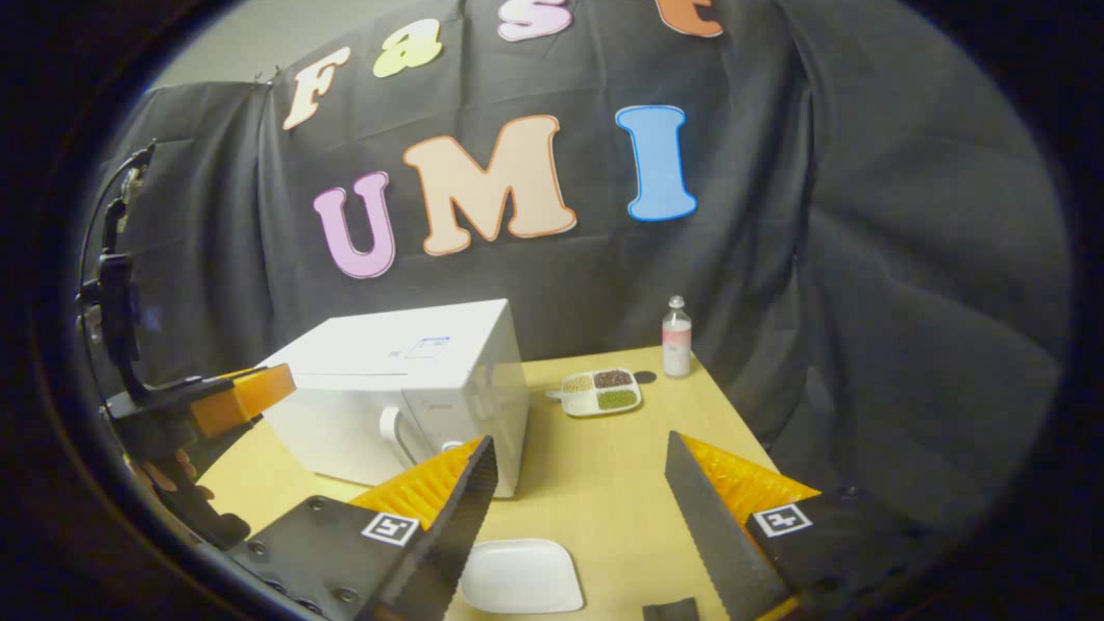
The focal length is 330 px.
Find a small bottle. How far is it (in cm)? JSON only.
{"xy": [673, 322], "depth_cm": 63.6}
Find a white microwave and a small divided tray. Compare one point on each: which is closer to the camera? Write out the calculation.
White microwave: pixel (405, 374), depth ≈ 34.4 cm
Small divided tray: pixel (599, 392), depth ≈ 64.8 cm
Comparison: 34.4 < 64.8
Answer: white microwave
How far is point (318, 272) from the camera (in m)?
0.78
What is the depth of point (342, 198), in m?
0.70
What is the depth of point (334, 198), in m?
0.70
